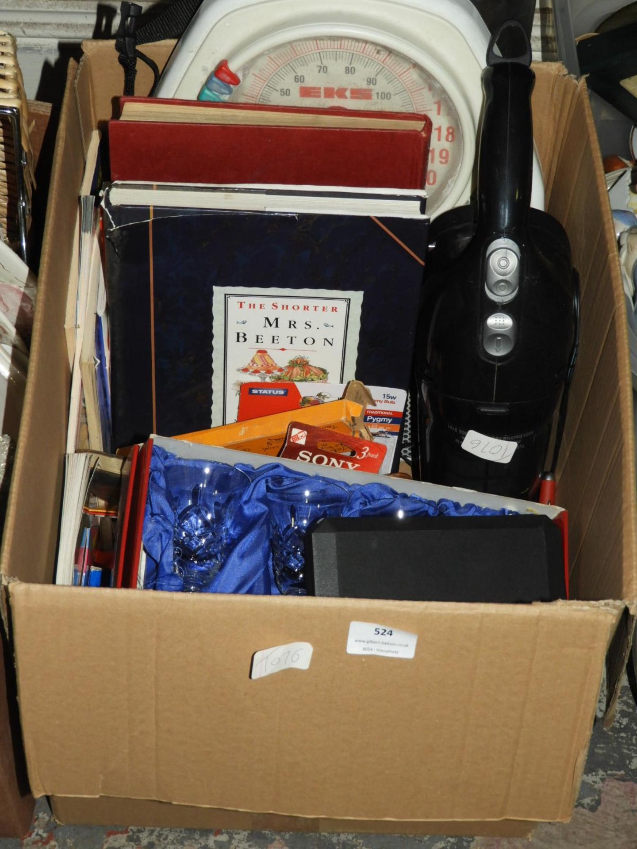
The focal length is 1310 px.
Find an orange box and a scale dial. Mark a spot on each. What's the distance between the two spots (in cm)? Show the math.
Orange box: at (277, 428), depth ≈ 92.7 cm
Scale dial: at (359, 91), depth ≈ 93.8 cm
Gap in the image plane ≈ 24.8 cm
Depth gap = 93.8 - 92.7 = 1.1 cm
Distance = √(gap in the image plane² + depth gap²) = √(24.8² + 1.1²) = 24.8 cm
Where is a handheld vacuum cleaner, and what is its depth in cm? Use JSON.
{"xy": [496, 310], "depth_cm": 86.7}
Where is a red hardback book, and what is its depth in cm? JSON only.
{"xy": [266, 146], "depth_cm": 88.7}
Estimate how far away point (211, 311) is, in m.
0.93
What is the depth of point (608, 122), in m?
1.10
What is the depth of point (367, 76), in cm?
93.0
